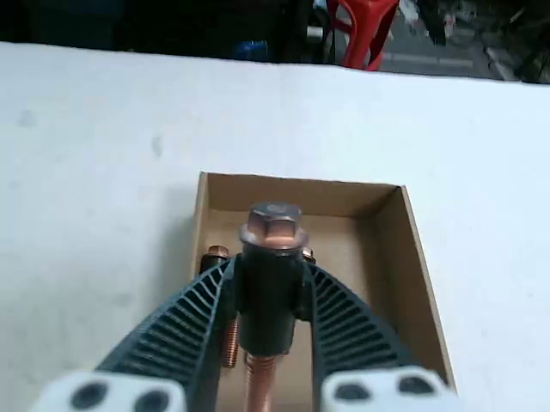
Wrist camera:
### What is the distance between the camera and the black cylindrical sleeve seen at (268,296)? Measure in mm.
Roughly 124mm.

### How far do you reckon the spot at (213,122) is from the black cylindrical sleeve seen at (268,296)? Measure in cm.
Roughly 26cm in a straight line.

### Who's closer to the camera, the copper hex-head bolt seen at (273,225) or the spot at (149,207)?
The closer one is the copper hex-head bolt seen at (273,225).

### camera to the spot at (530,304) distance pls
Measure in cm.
I'd say 30cm.

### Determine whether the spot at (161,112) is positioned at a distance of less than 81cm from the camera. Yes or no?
yes

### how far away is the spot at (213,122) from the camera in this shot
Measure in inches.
Looks like 14in.

